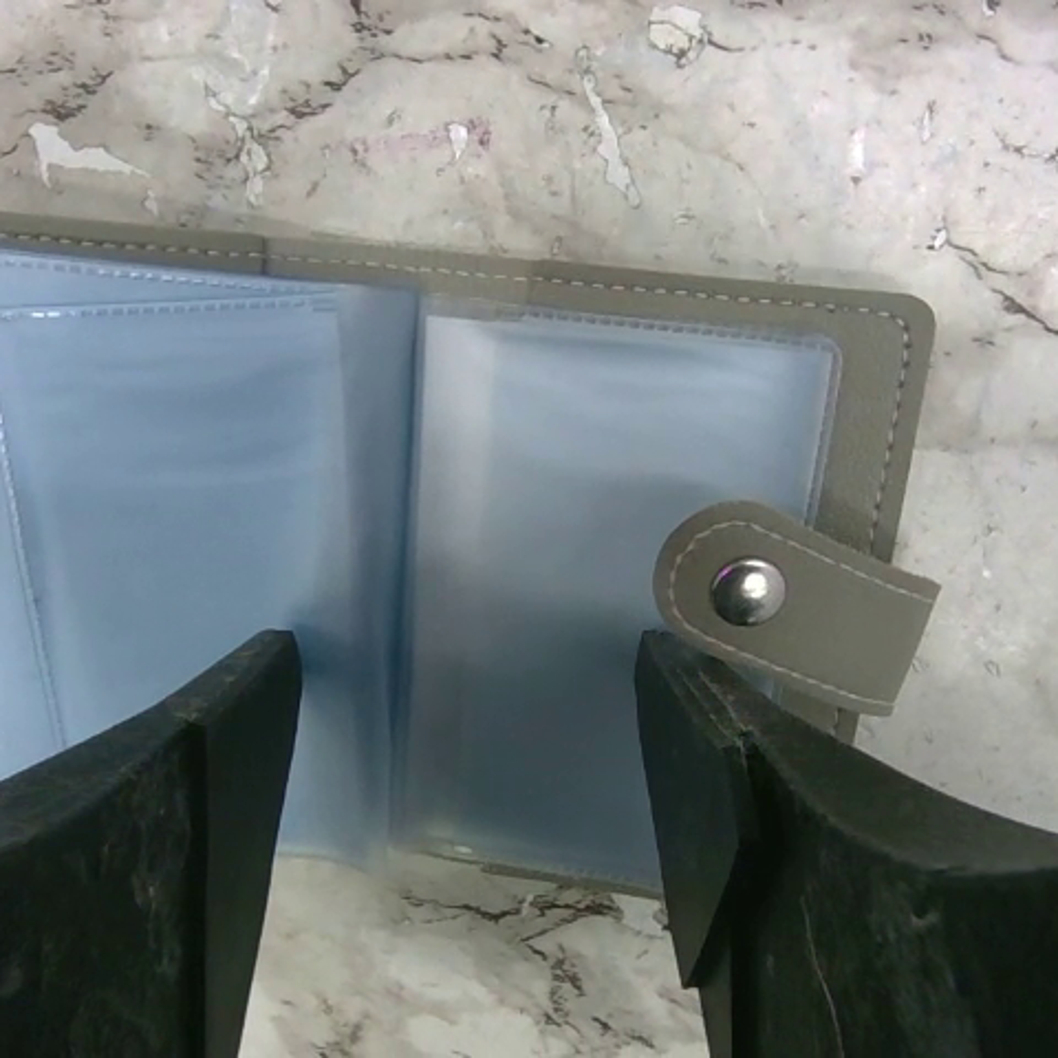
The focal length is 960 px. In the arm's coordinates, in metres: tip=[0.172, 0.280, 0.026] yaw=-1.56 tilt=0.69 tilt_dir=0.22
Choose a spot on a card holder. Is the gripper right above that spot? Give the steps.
Card holder: pixel (230, 435)
Spot straight below the gripper: (487, 627)
Gap right in the image ≈ -0.041 m
Gap up in the image ≈ 0.032 m
Image right, in the arm's axes = (cos(yaw), sin(yaw)) = (cos(-1.56), sin(-1.56)) = (0.011, -1.000)
Image up, in the arm's axes = (-sin(yaw), cos(yaw)) = (1.000, 0.011)
Move = gap right × image right + gap up × image up = -0.041 × (0.011, -1.000) + 0.032 × (1.000, 0.011) = (0.032, 0.041) m
Target = tip + move = (0.172, 0.280) + (0.032, 0.041) = (0.204, 0.321) m
Distance to move = √(0.032² + 0.041²) = 0.052 m
Lined up (within 0.02 m)? 0.052 ≥ 0.02, so no
